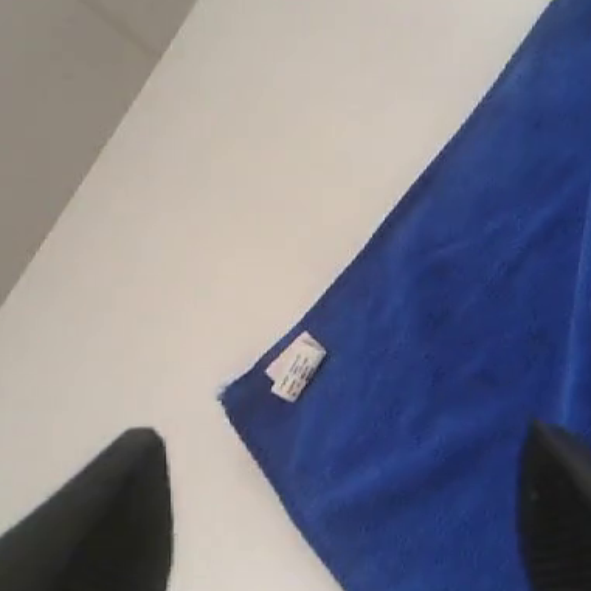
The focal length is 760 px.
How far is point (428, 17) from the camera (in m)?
0.432
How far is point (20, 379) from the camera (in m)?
0.547
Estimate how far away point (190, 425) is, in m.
0.414
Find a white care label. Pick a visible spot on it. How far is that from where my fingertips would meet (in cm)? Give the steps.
Where the fingertips would meet: pixel (343, 480), depth ≈ 12.0 cm
White care label: pixel (292, 369), depth ≈ 37.9 cm
Forward = object depth - fingertip depth = 37.9 - 12.0 = 25.9 cm
Right of the fingertips ≈ -2.2 cm
Down from the fingertips ≈ 1.4 cm
Total distance = sqrt(forward^2 + right^2 + down^2) = sqrt(25.9^2 + (-2.2)^2 + 1.4^2) = 26.0 cm
